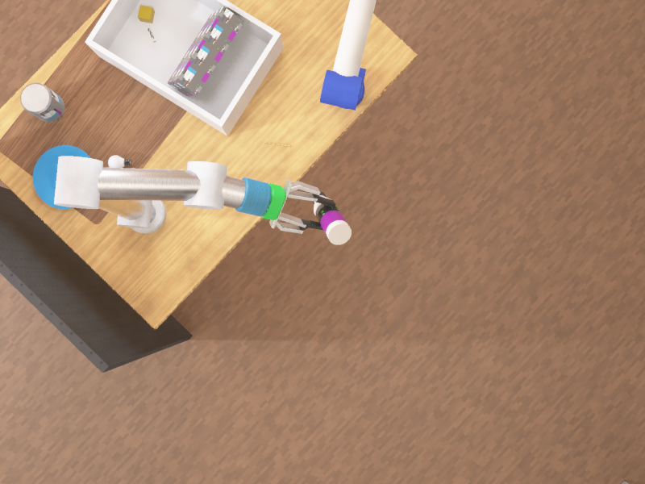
Q1. If you stretched a string from the spot at (169, 364) straight to the can seen at (42, 102), how long would it be?
[A] 0.72 meters
[B] 1.25 meters
A1. [B]

Q2. Less than 2 meters from the camera: is that where the spot at (89, 474) is?
[A] No
[B] Yes
A2. [A]

Q3. What's the z-distance of the cube seen at (146, 14) from the camera?
[A] 2.04 meters
[B] 4.01 meters
[C] 7.88 meters
A3. [A]

Q4. Please estimate how far the cube seen at (146, 14) lies from the bulb seen at (118, 162).
[A] 0.81 meters
[B] 1.75 meters
[C] 3.79 meters
[D] 0.37 meters
A4. [D]

Q5. What's the distance from my viewpoint to the can seen at (42, 102)?
[A] 0.44 meters
[B] 1.95 meters
[C] 0.93 meters
A5. [B]

Q6. What's the distance from my viewpoint to the box seen at (205, 52)?
[A] 0.98 meters
[B] 3.67 meters
[C] 1.90 meters
[D] 0.51 meters
A6. [C]

Q7. Is the bulb seen at (118, 162) less than 1 meter from the camera?
[A] Yes
[B] No
A7. [B]

Q8. please estimate depth for the spot at (169, 364)
[A] 4.11 meters
[B] 2.94 meters
[C] 8.07 meters
[D] 5.76 meters
A8. [B]

